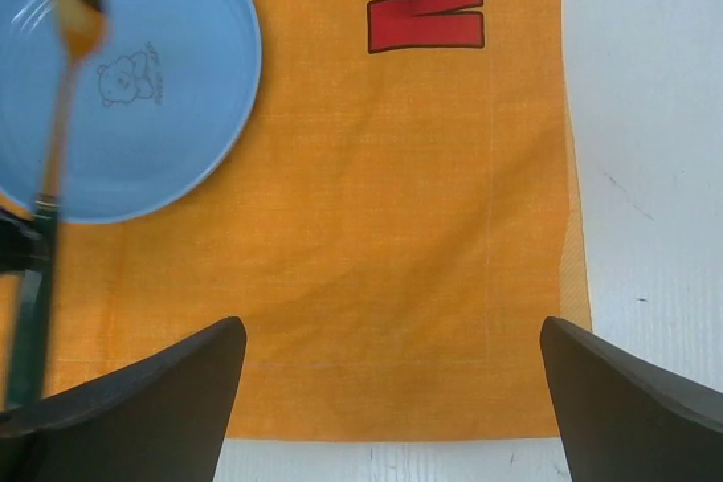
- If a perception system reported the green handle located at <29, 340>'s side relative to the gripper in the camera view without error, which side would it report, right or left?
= left
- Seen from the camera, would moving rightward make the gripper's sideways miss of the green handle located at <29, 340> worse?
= yes
